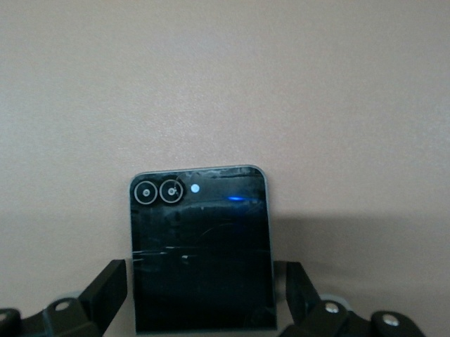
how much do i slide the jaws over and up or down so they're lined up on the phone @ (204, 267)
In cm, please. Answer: Left: 0.1 centimeters; up: 1.4 centimeters
